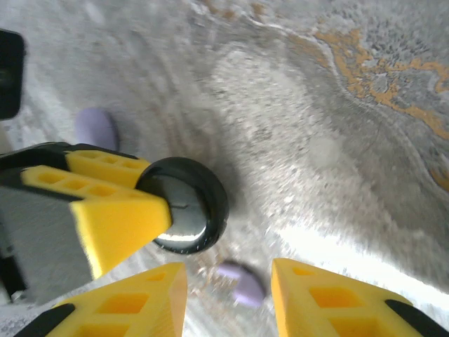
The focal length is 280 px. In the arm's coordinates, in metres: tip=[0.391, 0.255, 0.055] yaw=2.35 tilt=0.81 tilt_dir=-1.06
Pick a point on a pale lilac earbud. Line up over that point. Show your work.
Pale lilac earbud: pixel (240, 283)
Going straight down, the gripper lands at: (292, 232)
Error right in the image ≈ -0.025 m
Error up in the image ≈ -0.035 m
Image right, in the arm's axes = (cos(yaw), sin(yaw)) = (cos(2.35), sin(2.35)) = (-0.703, 0.711)
Image up, in the arm's axes = (-sin(yaw), cos(yaw)) = (-0.711, -0.703)
Move = error right · image right + error up · image up = -0.025 · (-0.703, 0.711) + (-0.035) · (-0.711, -0.703) = (0.042, 0.007) m
Target = tip + move = (0.391, 0.255) + (0.042, 0.007) = (0.433, 0.262) m
Length of the move = √(0.042² + 0.007²) = 0.043 m
Lined up to begin with (within 0.02 m)? 0.043 ≥ 0.02, so no
